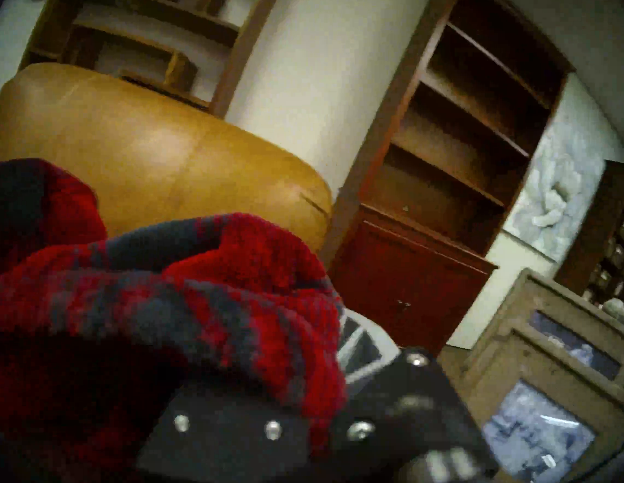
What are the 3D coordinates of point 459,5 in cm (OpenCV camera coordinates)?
(83.3, -132.7, 118.4)

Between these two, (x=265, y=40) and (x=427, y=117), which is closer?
(x=265, y=40)

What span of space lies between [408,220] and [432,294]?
0.414 meters

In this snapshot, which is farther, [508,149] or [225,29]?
[508,149]

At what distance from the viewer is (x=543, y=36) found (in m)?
1.084

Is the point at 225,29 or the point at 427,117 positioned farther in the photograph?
the point at 427,117

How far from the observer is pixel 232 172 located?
18.17 inches

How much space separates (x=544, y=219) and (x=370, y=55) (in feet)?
5.857

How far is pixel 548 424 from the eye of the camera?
0.926 feet

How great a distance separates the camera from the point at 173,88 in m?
1.025

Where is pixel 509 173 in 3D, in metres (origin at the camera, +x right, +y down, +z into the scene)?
(1.207, -0.408, 1.466)

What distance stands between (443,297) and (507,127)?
3.843ft

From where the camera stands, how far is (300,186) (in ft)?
1.736

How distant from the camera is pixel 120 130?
40.7 cm

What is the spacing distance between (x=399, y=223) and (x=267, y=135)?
83.2 centimetres

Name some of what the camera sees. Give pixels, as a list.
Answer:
- blanket (197,304)

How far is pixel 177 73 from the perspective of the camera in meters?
1.036

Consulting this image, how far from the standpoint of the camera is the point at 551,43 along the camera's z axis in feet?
3.582
